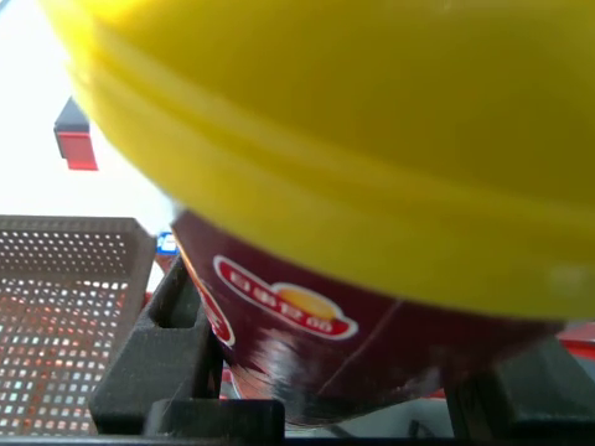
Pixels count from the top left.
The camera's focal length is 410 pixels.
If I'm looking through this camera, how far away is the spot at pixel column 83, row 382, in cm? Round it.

Close to 39cm.

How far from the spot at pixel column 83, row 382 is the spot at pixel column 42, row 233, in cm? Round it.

It comes to 15cm.

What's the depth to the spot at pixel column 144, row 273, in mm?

About 367mm from the camera.

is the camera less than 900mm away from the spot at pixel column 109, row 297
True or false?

True

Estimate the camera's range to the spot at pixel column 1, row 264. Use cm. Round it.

It's 41cm away.

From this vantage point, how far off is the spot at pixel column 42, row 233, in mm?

About 382mm from the camera.

